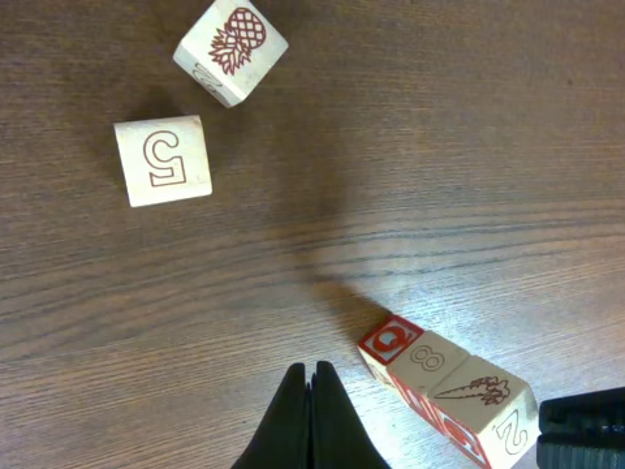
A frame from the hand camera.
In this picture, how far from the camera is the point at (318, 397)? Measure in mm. I'd estimate 77 mm.
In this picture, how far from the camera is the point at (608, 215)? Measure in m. It's about 0.319 m away.
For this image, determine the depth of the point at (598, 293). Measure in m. That's 0.327 m.
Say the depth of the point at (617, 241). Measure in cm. Looks like 32.8 cm.
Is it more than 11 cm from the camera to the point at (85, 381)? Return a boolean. True
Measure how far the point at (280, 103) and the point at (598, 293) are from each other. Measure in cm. 29.0 cm or so.
